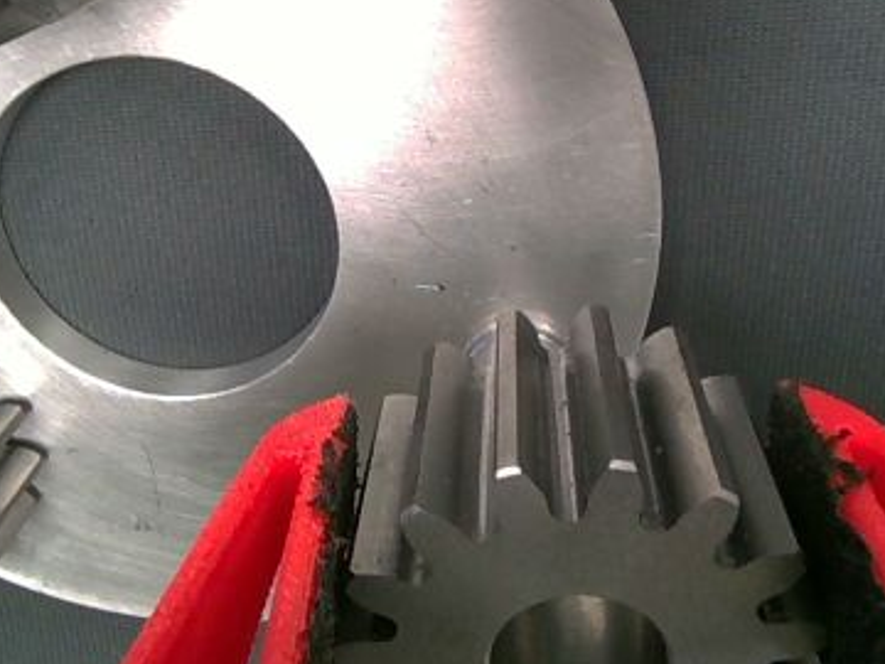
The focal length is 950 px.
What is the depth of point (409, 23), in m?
0.12
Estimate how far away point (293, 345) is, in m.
0.14
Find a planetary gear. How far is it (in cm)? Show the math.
Location: (578, 554)
Edge pixels: (357, 539), (792, 539)
Span in pixels = 792 − 357 = 435 px
Physical span ≈ 3.5 cm
Depth = focal length × physical span / span in pixels = 950 × 3.5 / 435 = 7.6 cm
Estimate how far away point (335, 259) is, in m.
0.13
